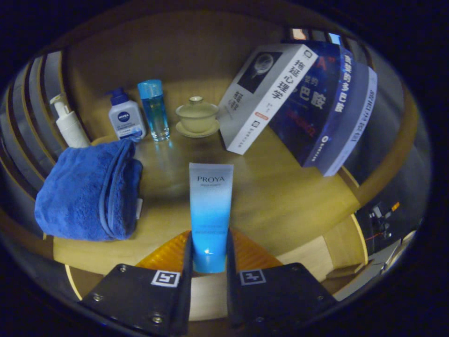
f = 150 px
- Edge to edge, how wide is the light blue tube @ column 210, row 176? In millimeters, please. Roughly is fine.
= 32
- Quick one: depth of the light blue tube @ column 210, row 176? In millimeters, please. Roughly is fine.
= 118
- Find the depth of the saucer @ column 210, row 131. In millimeters, please. Roughly is fine.
= 279
